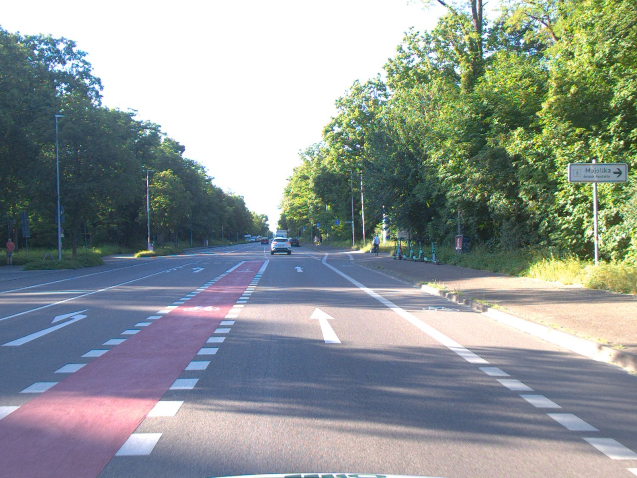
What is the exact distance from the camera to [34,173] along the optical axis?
3891cm

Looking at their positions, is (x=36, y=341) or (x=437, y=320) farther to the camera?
(x=437, y=320)

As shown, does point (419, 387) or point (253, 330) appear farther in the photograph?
point (253, 330)

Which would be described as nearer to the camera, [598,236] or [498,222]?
[598,236]

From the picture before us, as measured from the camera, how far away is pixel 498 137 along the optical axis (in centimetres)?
2447

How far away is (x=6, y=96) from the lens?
132 ft

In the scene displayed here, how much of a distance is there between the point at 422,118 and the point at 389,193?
640 centimetres

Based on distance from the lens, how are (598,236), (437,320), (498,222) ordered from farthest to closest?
(498,222) → (598,236) → (437,320)

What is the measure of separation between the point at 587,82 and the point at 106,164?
90.8ft

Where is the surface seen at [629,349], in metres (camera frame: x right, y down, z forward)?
(4.07, 1.38, 8.54)

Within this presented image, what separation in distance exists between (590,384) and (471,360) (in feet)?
5.15

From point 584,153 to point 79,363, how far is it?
1739 centimetres

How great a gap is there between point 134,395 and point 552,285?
547 inches

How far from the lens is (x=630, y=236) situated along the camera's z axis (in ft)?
63.7

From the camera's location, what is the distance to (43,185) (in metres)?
37.5

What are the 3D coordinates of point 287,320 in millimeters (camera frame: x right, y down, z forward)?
(-579, 1450, 11940)

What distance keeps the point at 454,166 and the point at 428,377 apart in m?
21.9

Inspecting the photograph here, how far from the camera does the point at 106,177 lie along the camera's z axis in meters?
38.8

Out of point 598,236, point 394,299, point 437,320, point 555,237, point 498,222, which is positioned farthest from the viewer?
point 498,222

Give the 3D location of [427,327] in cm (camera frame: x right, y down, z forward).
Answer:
(192, 149, 1137)

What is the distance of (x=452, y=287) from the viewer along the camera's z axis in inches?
733

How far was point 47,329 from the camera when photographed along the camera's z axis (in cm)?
1087

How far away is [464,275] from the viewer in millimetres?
22875
